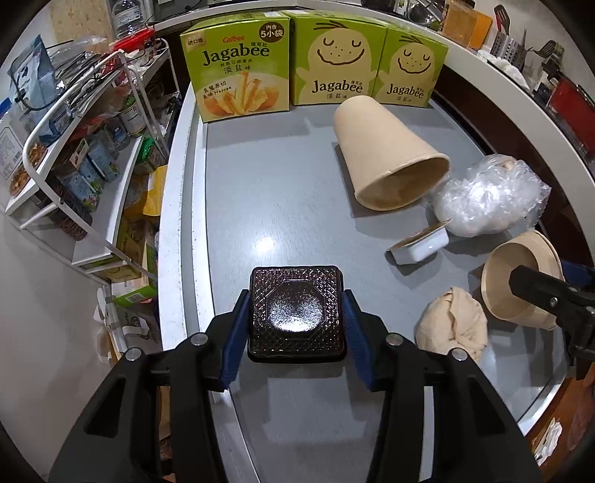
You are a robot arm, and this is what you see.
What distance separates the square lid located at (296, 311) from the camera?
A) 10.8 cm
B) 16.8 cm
A
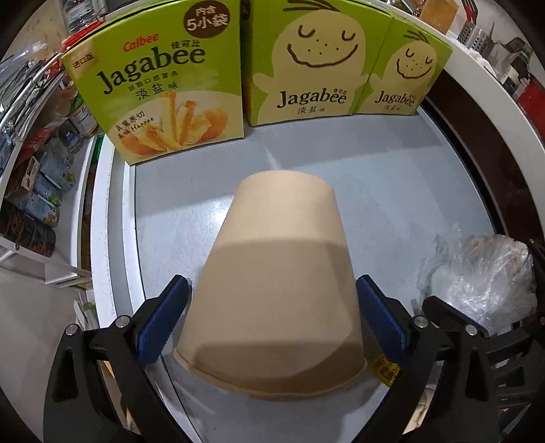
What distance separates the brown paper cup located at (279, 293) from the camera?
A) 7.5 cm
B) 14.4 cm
A
